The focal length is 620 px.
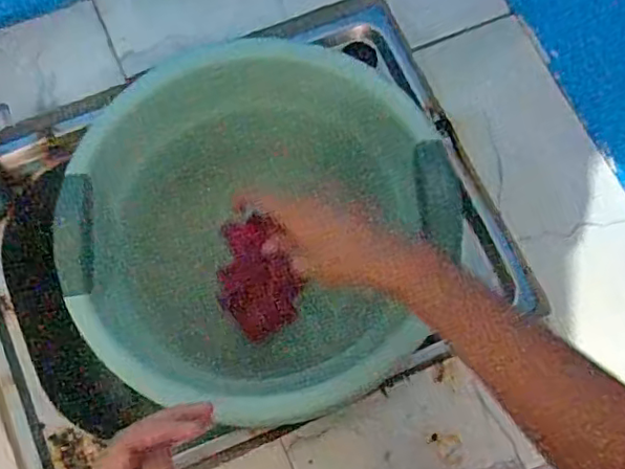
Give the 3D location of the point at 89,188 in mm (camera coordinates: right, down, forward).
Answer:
(-210, -43, 571)

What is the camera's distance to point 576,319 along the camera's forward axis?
0.60m

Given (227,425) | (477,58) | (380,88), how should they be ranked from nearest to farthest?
(227,425), (380,88), (477,58)

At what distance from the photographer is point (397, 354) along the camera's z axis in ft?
1.83

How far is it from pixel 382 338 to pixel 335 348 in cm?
4.3

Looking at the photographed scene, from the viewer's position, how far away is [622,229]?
63.6 centimetres

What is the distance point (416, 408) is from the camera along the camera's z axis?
55.4 centimetres

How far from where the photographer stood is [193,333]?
562 mm

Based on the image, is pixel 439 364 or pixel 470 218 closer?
pixel 439 364

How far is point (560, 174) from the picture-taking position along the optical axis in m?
0.64

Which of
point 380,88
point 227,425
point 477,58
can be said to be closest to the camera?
point 227,425

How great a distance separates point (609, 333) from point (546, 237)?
106 millimetres

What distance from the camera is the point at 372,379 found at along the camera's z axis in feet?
1.82

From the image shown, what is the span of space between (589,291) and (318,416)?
285 mm

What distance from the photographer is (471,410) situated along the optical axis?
56.3 centimetres

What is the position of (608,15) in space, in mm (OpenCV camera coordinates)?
(270, -200, 609)

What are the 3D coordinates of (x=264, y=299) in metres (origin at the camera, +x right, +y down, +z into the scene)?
(-0.045, 0.061, 0.574)

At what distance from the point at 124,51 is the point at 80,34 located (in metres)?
0.05

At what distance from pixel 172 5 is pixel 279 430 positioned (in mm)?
450

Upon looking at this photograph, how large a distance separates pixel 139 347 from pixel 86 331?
50mm

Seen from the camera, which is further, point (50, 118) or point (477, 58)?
point (477, 58)

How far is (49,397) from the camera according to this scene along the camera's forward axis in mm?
545

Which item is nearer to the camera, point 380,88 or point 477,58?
point 380,88
